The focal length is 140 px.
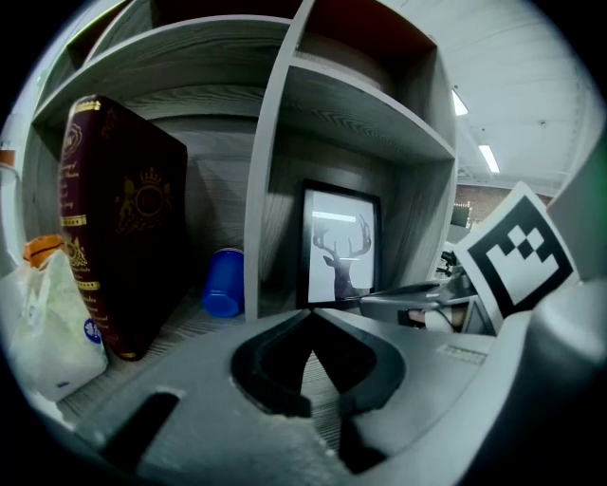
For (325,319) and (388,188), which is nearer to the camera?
(325,319)

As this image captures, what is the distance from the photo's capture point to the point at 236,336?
0.062 metres

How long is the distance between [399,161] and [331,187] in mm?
145

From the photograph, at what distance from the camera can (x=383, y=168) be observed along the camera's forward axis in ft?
0.828

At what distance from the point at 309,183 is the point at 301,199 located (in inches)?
1.15

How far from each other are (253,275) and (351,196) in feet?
0.672

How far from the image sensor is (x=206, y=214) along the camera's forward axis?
19.6cm

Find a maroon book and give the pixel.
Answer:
[124,228]

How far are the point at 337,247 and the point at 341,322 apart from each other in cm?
14.6

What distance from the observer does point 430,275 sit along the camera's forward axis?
183mm

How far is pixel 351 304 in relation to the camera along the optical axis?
8.63 inches

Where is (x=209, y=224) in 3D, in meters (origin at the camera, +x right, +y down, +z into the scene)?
(-0.157, -0.025, 0.201)

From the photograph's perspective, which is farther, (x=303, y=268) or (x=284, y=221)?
(x=284, y=221)

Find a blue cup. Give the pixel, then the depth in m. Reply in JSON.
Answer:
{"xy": [223, 282], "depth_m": 0.158}

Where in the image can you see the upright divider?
(269, 189)

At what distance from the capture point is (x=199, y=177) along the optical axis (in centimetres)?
17.9

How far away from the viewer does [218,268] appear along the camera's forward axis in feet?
0.574

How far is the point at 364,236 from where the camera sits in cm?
23.8

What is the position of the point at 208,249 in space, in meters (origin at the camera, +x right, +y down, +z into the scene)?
(-0.165, 0.015, 0.209)

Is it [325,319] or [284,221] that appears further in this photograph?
[284,221]
